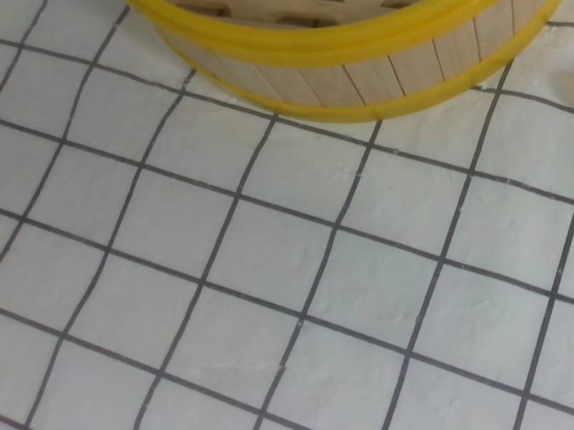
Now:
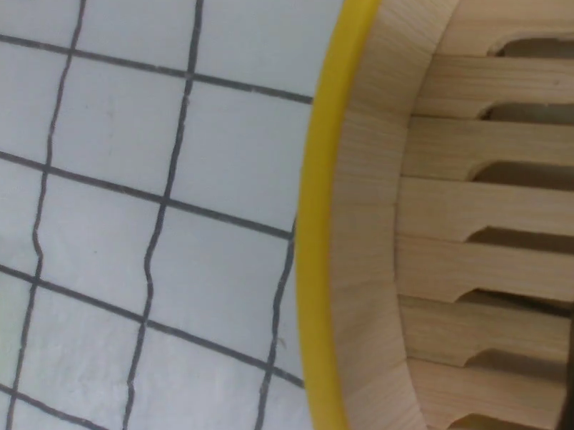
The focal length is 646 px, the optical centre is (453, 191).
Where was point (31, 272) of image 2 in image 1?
out of view
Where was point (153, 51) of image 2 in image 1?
out of view
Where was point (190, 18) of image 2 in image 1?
out of view
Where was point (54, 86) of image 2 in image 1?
out of view
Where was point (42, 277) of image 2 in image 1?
out of view
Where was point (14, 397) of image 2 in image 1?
out of view
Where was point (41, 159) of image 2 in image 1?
out of view
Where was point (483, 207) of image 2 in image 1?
out of view
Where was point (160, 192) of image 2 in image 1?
out of view
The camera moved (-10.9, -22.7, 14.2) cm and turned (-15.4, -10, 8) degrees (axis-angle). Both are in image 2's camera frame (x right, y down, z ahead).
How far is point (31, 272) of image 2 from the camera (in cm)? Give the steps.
Same point in image 1: out of view, so can't triangulate
Depth ~ 22.8 cm
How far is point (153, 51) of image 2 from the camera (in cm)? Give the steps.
Same point in image 1: out of view, so can't triangulate
Depth ~ 21.2 cm
